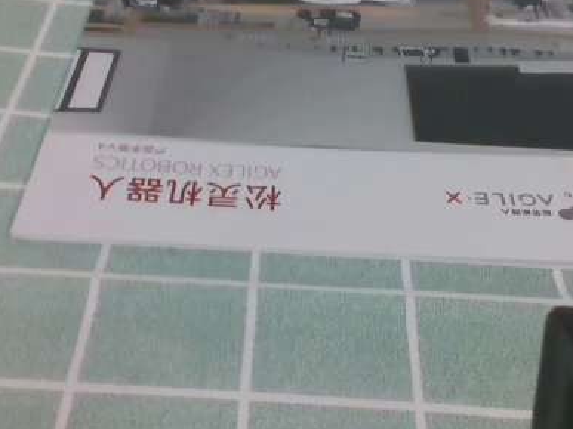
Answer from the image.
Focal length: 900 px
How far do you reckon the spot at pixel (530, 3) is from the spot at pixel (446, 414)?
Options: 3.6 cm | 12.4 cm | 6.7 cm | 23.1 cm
23.1 cm

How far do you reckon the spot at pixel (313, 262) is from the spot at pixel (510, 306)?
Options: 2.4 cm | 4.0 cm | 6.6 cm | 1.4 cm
6.6 cm

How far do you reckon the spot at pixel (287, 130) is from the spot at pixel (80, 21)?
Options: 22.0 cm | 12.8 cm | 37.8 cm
12.8 cm

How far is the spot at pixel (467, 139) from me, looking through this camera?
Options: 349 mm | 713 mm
349 mm

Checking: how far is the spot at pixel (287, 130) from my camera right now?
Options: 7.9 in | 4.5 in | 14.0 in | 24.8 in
14.0 in

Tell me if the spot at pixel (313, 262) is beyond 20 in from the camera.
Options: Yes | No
No

